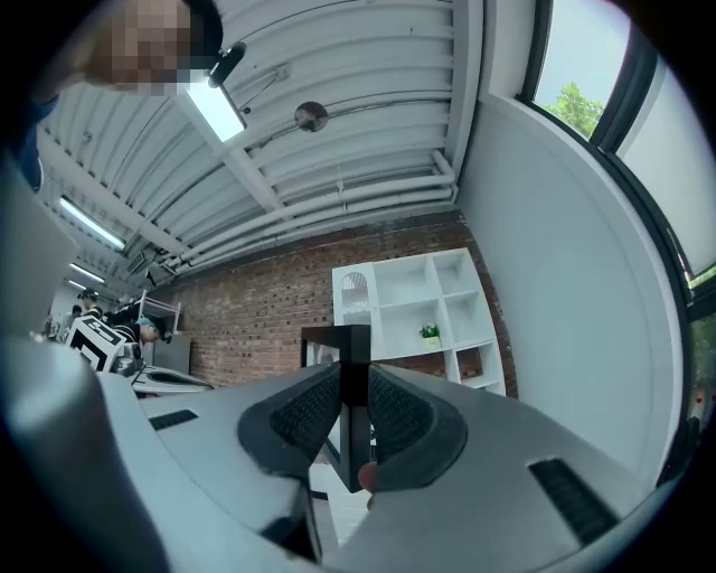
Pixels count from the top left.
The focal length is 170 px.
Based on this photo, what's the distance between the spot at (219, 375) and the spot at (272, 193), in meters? 2.07
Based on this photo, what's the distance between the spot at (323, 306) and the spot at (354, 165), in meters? 1.38
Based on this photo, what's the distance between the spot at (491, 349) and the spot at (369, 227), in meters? 1.50
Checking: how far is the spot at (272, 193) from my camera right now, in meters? 1.48
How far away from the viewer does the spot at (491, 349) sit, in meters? 0.86
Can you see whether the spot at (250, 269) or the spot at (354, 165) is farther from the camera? spot at (250, 269)
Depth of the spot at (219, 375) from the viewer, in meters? 1.44
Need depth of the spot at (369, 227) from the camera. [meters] 1.72
